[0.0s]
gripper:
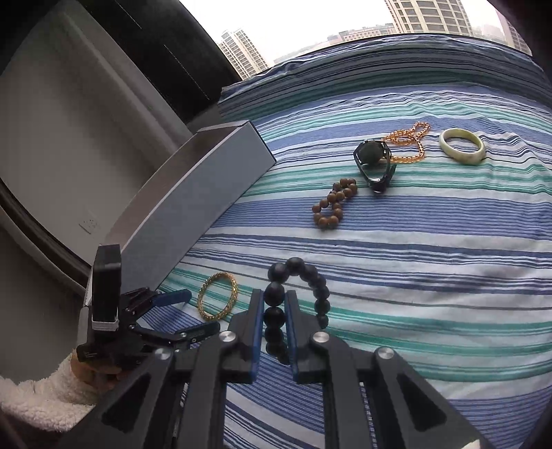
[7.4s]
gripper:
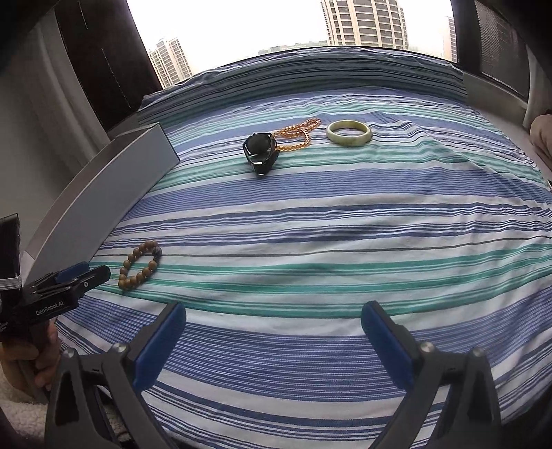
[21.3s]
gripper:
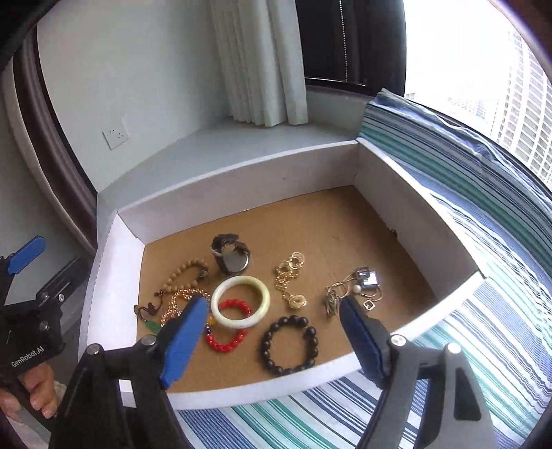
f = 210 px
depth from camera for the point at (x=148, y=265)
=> approximately 341 mm
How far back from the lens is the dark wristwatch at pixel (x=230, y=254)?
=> approximately 315 mm
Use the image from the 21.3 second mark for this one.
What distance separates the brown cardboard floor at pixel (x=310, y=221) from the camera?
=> approximately 358 mm
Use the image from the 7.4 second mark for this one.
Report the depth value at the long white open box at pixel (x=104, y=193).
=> approximately 278 mm
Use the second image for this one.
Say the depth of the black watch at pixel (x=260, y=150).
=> approximately 320 mm
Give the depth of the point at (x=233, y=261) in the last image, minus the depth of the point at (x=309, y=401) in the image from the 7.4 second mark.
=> 191 mm
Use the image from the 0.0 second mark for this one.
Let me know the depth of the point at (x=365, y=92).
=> approximately 418 mm
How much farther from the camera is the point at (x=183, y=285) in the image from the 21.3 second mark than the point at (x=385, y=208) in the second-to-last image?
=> 96 mm
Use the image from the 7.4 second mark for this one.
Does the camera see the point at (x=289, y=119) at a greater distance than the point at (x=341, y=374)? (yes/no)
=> yes
